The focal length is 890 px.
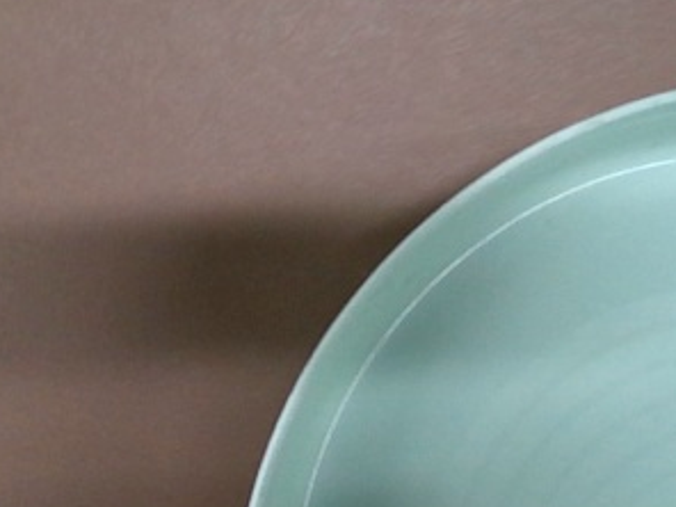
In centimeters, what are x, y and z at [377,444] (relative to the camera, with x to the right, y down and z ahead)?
(0.7, 3.4, 15.9)

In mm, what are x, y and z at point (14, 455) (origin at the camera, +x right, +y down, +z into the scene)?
(-65, 41, 175)

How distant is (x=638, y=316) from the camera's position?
0.523ft

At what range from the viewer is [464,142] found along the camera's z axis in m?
0.17

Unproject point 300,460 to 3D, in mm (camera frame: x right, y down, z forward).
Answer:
(-7, 36, 153)

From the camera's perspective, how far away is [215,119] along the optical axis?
16.7 cm

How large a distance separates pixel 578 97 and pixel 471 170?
2.4 cm

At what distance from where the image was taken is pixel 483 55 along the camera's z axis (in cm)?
16.5

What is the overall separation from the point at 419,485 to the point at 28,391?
0.08m

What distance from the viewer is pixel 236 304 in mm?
171

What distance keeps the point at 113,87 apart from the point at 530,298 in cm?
8.6

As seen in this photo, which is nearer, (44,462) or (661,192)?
(661,192)

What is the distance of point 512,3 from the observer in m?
0.16

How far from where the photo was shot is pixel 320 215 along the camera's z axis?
16.8 centimetres

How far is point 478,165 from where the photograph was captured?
16.7 cm

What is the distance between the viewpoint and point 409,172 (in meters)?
0.17

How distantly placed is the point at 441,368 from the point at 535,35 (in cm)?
6.3

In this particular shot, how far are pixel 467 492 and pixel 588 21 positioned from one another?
3.50 inches
